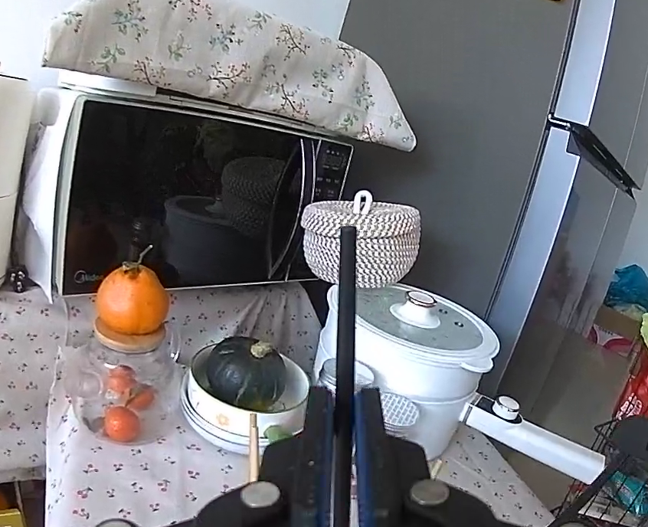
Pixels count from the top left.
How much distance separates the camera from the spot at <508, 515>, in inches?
19.9
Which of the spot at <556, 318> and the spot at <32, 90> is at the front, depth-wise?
spot at <32, 90>
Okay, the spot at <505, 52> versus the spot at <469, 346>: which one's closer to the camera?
spot at <469, 346>
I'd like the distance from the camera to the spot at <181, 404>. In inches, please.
21.7
